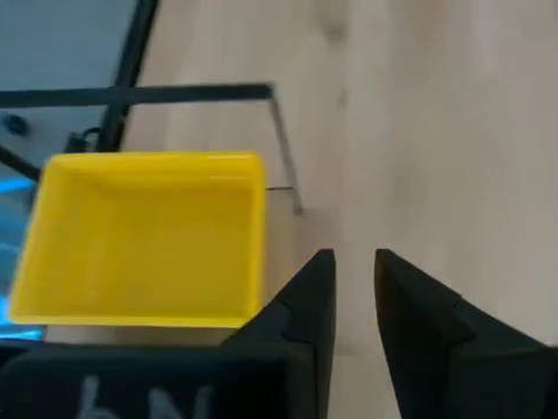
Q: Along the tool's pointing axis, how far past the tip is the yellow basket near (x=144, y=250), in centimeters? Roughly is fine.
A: 17 centimeters
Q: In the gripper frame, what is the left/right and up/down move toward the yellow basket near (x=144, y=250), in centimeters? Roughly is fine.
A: left 14 centimeters, then down 8 centimeters
